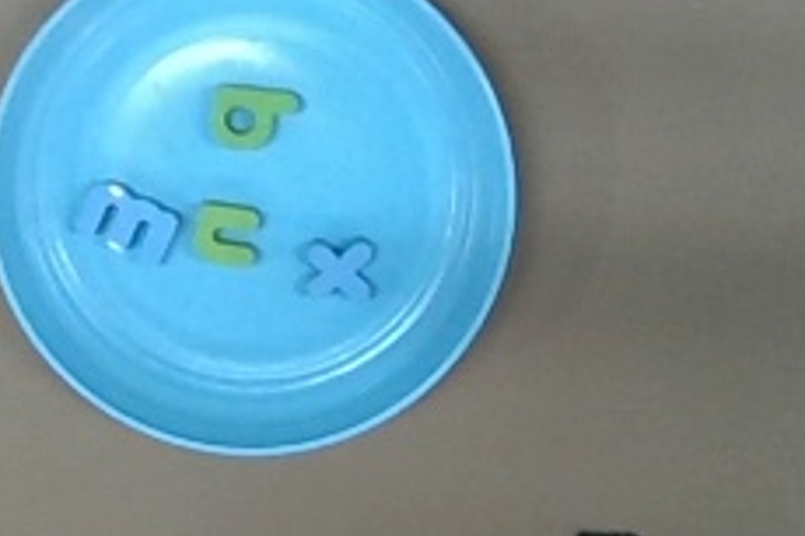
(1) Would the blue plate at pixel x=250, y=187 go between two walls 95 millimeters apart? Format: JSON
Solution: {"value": false}
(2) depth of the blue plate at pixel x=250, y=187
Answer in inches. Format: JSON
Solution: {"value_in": 20.9}
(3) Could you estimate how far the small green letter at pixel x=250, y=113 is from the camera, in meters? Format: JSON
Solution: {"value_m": 0.527}
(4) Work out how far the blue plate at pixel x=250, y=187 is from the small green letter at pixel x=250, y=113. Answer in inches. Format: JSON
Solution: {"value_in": 1.1}
